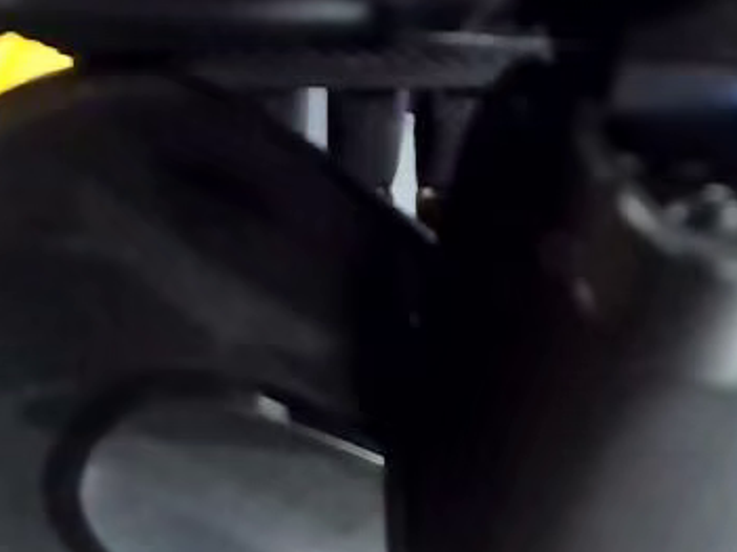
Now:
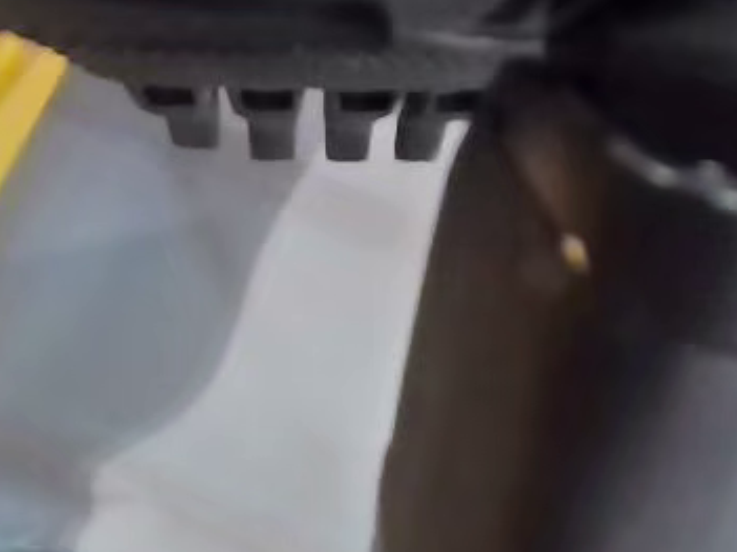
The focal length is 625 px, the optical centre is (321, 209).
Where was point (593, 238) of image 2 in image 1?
on the gripper
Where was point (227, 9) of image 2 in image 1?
on the gripper
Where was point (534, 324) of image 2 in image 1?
on the gripper
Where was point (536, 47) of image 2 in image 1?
on the gripper
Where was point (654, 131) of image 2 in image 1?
on the gripper
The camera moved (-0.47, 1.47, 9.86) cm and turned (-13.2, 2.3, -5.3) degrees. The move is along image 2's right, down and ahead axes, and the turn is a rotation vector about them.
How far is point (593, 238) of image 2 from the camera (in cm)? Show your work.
In image 1: it moves with the camera, so can't triangulate
Estimated depth ≈ 4.8 cm
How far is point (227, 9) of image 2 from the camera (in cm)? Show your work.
In image 1: it moves with the camera, so can't triangulate
Estimated depth ≈ 5.6 cm
